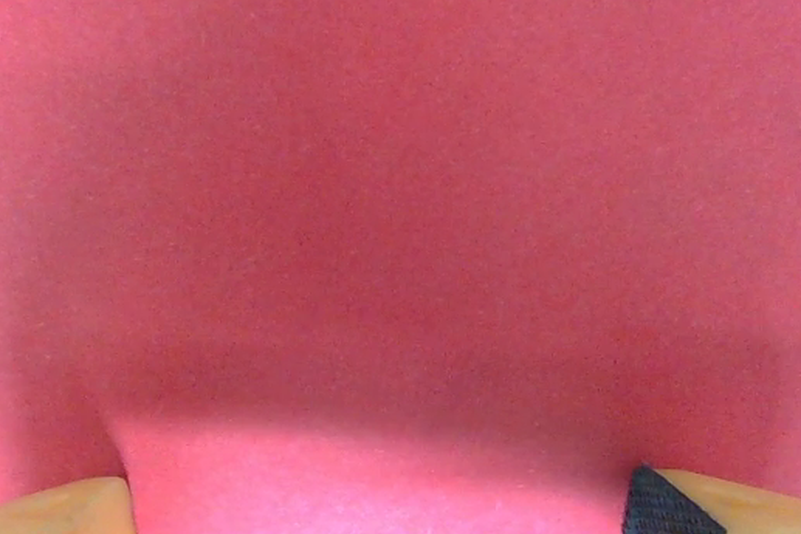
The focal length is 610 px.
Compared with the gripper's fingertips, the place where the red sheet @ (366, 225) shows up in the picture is higher.
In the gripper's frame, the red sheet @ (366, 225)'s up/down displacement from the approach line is 4.4 centimeters up.
